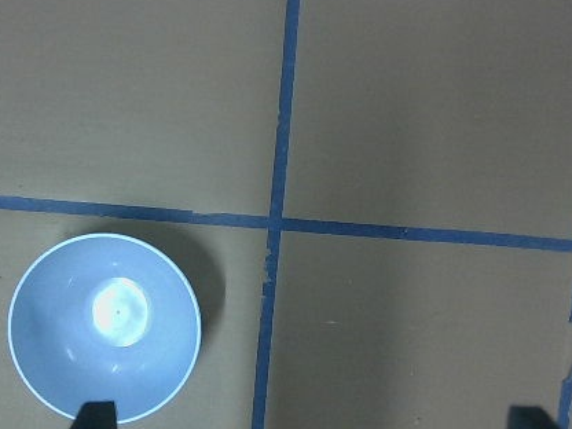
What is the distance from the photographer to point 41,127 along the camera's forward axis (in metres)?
0.483

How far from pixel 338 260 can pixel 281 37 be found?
0.584 ft

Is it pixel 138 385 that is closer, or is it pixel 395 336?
pixel 138 385

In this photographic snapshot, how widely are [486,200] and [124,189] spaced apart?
0.281 metres

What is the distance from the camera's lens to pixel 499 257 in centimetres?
51.2

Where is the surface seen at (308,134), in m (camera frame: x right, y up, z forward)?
(0.017, 0.062, 0.496)

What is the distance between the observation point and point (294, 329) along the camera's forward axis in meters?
0.508

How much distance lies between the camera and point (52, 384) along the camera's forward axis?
457 millimetres

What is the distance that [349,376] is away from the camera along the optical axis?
513 mm

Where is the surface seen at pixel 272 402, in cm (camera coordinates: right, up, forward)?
(-1.1, -15.0, 51.2)

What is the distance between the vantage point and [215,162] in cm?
49.4

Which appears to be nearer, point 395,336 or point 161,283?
point 161,283

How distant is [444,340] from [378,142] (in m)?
0.165

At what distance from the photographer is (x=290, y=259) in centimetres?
50.4

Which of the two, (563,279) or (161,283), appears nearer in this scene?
(161,283)

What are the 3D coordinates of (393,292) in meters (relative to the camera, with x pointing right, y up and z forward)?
(0.084, -0.061, 0.510)

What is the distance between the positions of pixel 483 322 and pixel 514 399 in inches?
2.67

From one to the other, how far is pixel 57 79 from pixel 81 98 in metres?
0.024

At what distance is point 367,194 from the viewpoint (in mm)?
503

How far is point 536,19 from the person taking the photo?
50.0 centimetres

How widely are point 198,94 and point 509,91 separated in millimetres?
238
